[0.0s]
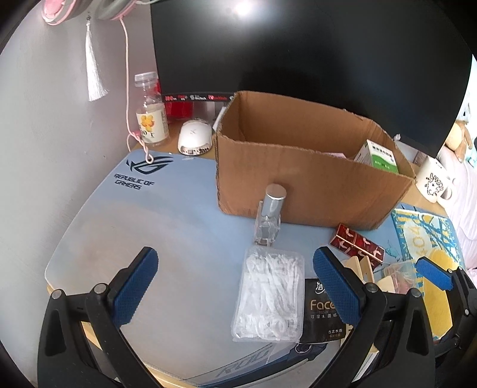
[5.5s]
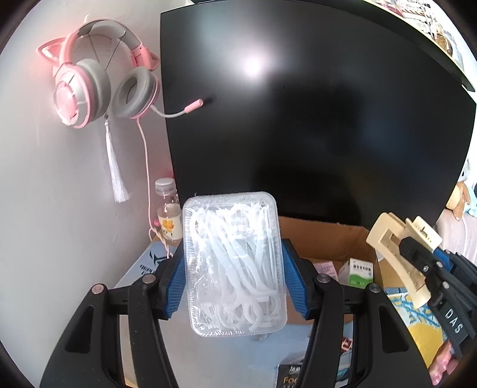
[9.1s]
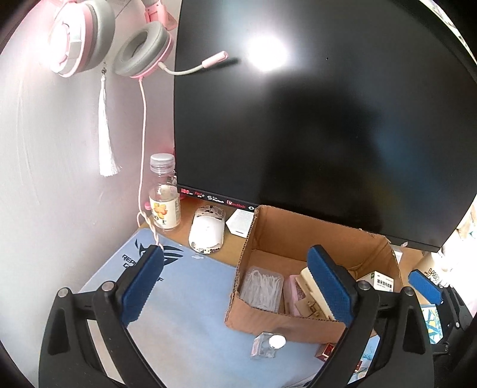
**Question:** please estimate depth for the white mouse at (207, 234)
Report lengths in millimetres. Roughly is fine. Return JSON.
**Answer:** {"value_mm": 313}

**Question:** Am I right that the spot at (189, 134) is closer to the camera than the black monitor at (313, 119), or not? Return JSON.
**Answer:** {"value": false}

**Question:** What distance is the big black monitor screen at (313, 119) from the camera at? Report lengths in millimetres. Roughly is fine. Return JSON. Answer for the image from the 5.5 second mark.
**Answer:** {"value_mm": 215}

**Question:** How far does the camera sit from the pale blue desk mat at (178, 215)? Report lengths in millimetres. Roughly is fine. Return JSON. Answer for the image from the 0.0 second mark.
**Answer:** {"value_mm": 223}

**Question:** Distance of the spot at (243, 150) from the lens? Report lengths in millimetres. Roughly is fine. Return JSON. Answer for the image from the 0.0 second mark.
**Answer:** {"value_mm": 149}

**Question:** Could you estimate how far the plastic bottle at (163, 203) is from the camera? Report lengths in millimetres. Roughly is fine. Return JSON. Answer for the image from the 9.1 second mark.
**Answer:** {"value_mm": 293}

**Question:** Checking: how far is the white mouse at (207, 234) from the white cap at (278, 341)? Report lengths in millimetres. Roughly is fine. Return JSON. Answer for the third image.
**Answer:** {"value_mm": 213}

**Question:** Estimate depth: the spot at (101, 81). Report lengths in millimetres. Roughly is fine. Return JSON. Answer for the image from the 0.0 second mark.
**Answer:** {"value_mm": 216}

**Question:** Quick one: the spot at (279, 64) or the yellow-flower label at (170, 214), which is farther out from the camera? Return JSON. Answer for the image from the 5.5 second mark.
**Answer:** {"value": "yellow-flower label at (170, 214)"}

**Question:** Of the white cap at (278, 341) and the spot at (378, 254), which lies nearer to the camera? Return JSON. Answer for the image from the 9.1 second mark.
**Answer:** {"value": "white cap at (278, 341)"}

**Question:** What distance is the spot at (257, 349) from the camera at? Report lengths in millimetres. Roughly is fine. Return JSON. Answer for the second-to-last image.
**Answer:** {"value_mm": 204}

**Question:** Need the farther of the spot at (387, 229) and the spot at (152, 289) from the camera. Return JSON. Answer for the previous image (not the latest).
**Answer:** {"value": "spot at (387, 229)"}

